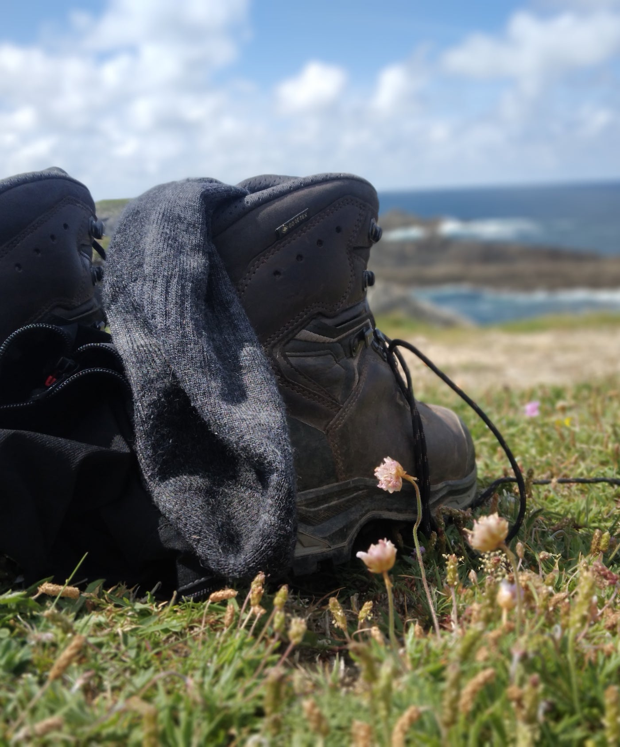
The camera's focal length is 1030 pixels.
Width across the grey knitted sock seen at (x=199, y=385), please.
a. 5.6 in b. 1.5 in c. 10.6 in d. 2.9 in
d
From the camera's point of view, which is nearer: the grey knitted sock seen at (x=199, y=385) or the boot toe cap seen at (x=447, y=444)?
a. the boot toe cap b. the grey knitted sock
b
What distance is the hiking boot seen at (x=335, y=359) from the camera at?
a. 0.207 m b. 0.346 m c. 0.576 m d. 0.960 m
c
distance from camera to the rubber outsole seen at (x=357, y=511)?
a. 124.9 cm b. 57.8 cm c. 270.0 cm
b
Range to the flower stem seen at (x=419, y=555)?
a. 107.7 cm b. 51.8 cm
b
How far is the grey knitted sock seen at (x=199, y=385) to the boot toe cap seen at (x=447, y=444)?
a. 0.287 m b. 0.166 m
b
